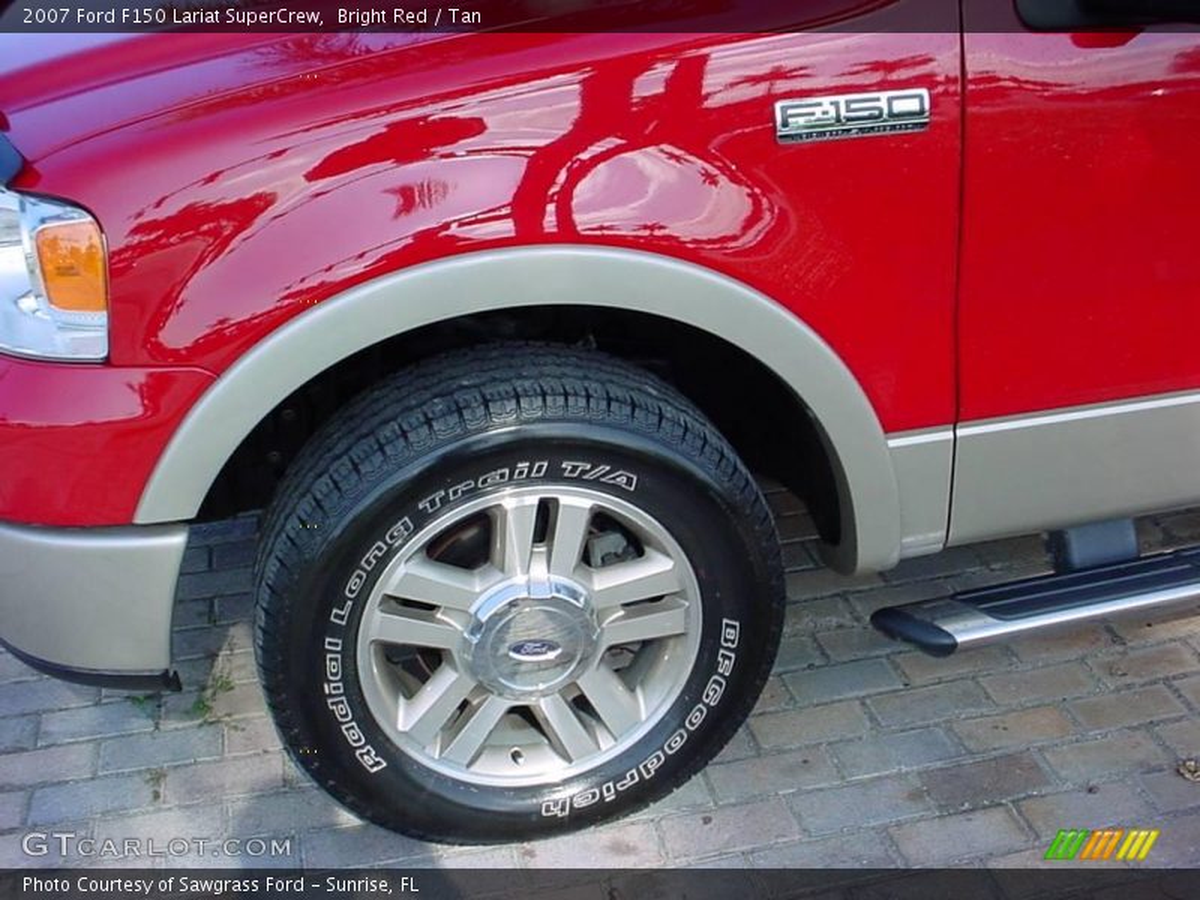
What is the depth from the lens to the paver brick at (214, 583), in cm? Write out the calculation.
Opposite edges: (177, 585), (252, 582)
Actual size parallel to the image plane ≈ 19.8 cm
Apparent size = √((252 − 177)² + (585 − 582)²) = 75 px
Focal length ≈ 1270 px
Distance = focal length × actual size ÷ apparent size = 1270 × 19.8 ÷ 75 = 335.3 cm
